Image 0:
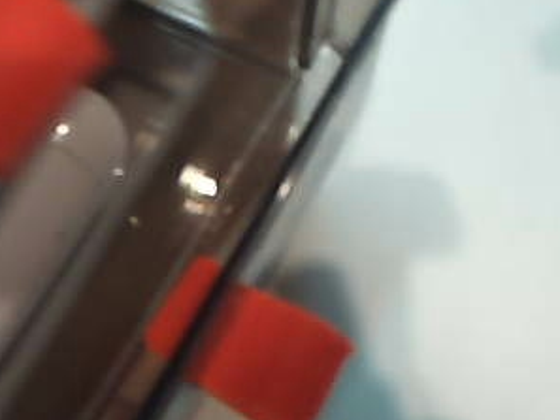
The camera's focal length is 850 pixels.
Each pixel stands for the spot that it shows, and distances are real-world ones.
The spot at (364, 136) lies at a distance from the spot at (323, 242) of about 38 millimetres.
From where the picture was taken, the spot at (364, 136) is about 265 millimetres away.
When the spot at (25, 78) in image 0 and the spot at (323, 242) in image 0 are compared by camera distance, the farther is the spot at (323, 242) in image 0.
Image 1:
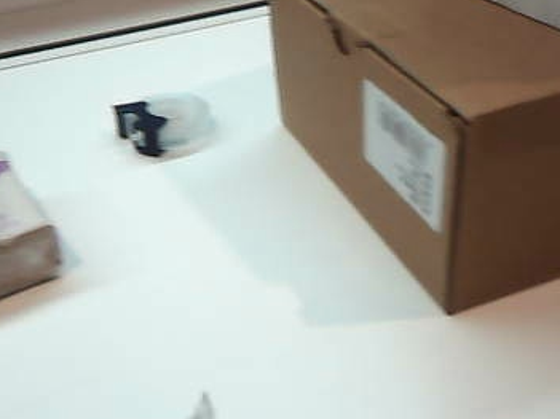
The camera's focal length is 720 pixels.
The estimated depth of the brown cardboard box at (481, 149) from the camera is 258 millimetres.
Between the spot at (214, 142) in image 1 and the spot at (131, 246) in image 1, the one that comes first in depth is the spot at (131, 246) in image 1.
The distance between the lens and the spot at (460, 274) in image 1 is 290 millimetres.
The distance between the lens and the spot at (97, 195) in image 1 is 383 millimetres.
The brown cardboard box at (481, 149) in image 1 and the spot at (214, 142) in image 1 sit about 194 millimetres from each other.
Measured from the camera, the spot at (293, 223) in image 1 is 354 millimetres away.
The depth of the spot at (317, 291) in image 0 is 245 millimetres.
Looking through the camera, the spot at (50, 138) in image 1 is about 432 millimetres away.
